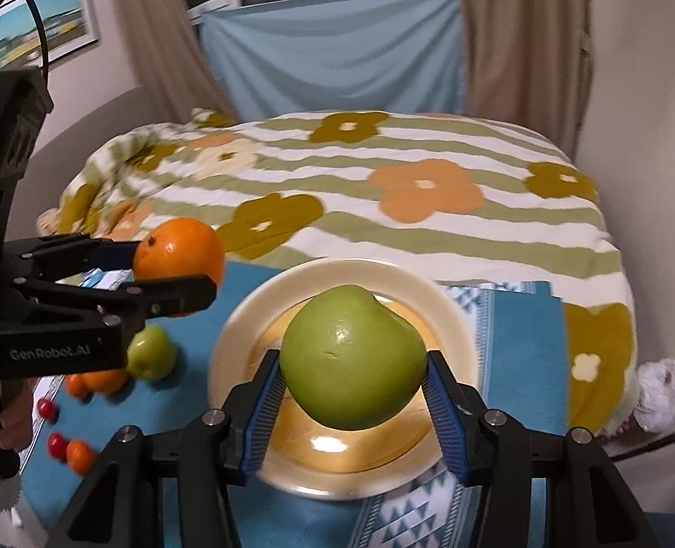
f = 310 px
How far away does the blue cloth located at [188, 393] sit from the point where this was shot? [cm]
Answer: About 24.3 centimeters from the camera.
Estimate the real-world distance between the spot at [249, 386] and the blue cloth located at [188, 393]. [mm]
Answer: Somewhere around 203 millimeters.
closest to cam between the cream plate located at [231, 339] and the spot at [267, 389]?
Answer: The spot at [267, 389] is closer to the camera.
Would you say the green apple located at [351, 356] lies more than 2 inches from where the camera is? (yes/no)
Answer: yes
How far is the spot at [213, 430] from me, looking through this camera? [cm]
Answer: 6.6 centimeters, roughly.
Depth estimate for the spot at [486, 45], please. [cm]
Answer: Somewhere near 82.9 centimeters.
